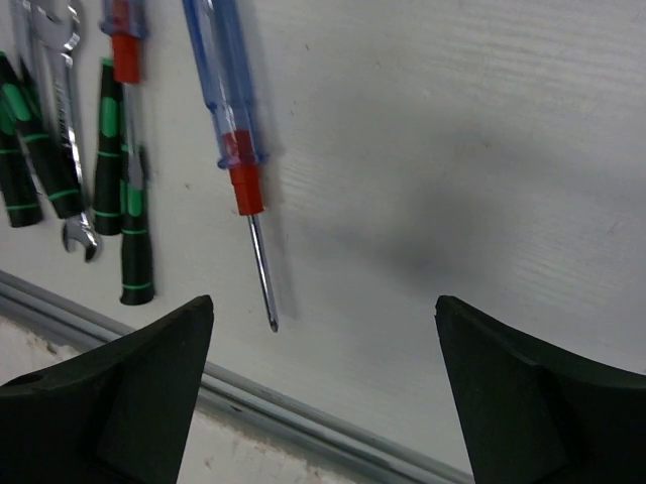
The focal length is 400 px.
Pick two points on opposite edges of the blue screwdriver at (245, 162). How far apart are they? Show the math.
Physical span ≈ 2.1 cm
Edge pixels: (220, 168), (262, 159)
Apparent span = √((262 − 220)² + (168 − 159)²) = 43 px
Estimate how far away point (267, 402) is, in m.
0.255
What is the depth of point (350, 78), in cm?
17.8
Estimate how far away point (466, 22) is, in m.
0.158
